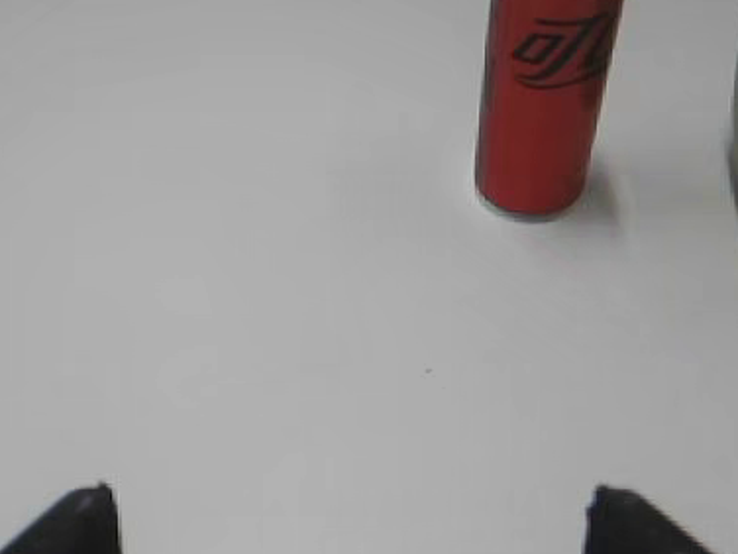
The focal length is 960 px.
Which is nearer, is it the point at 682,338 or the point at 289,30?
the point at 682,338

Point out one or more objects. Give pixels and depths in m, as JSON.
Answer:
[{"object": "cola", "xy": [552, 57], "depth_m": 0.419}]

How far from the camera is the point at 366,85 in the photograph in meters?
0.556

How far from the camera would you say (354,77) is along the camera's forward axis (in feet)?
1.843

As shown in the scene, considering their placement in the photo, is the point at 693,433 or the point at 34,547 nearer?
the point at 34,547

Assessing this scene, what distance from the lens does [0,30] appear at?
1.955 ft

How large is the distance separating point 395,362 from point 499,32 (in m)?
0.151

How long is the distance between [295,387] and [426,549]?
0.301 feet

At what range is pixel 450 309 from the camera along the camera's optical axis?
444 mm

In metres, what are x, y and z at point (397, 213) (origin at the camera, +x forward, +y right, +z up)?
(0.487, 0.014, 0.032)

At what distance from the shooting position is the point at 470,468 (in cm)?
38.8

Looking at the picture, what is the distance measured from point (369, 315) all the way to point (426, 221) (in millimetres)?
67

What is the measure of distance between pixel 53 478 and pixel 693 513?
252 mm

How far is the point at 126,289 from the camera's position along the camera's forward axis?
0.452 meters

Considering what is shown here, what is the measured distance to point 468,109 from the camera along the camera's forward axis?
0.541 metres

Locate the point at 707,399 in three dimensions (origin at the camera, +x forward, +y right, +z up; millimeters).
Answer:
(411, 141, -51)

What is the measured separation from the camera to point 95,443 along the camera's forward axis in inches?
15.57

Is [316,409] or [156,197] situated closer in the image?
[316,409]
